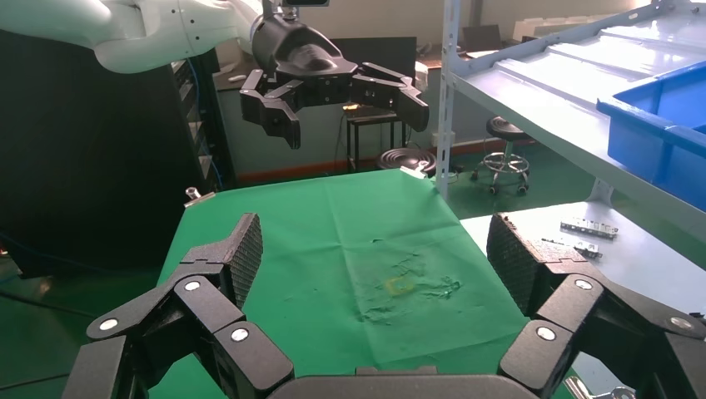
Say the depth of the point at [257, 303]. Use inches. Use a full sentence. The point at [257, 303] is at a depth of 24.0 in.
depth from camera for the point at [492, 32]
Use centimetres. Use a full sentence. From the viewpoint of this photo, the point at [492, 32] is 247.5 cm away.
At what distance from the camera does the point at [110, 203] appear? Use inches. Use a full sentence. The estimated depth of the point at [110, 203] from the camera is 70.4 in.
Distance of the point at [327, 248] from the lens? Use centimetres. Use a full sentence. In camera coordinates, the point at [327, 248] has a depth of 72.1 cm.
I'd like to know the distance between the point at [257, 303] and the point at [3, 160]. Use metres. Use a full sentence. The distance from the point at [257, 303] to the point at [3, 160] is 1.749 m.
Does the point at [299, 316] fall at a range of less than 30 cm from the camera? Nope.
